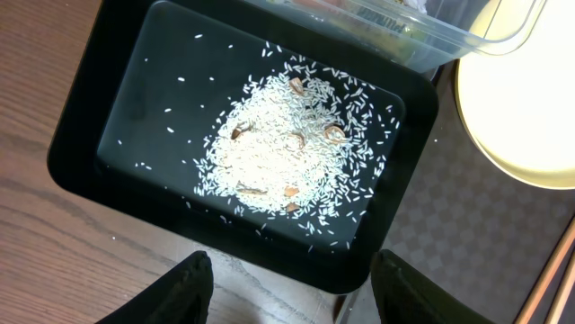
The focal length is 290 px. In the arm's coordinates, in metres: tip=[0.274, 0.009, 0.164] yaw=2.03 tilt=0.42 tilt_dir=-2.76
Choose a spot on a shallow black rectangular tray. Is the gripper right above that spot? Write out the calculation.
Shallow black rectangular tray: pixel (88, 169)
Going straight down, the gripper lands at: (282, 193)
Gap right in the image: about -0.174 m
Gap up in the image: about 0.021 m
Image right, in the arm's axes = (cos(yaw), sin(yaw)) = (cos(2.03), sin(2.03)) = (-0.443, 0.896)
Image up, in the arm's axes = (-sin(yaw), cos(yaw)) = (-0.896, -0.443)
Move = gap right * image right + gap up * image up = -0.174 * (-0.443, 0.896) + 0.021 * (-0.896, -0.443) = (0.058, -0.165) m
New position = tip + move = (0.274, 0.009) + (0.058, -0.165) = (0.332, -0.156) m
Distance to move = sqrt(0.058^2 + (-0.165)^2) = 0.175 m
Lined up (within 0.02 m)? 0.175 >= 0.02, so no
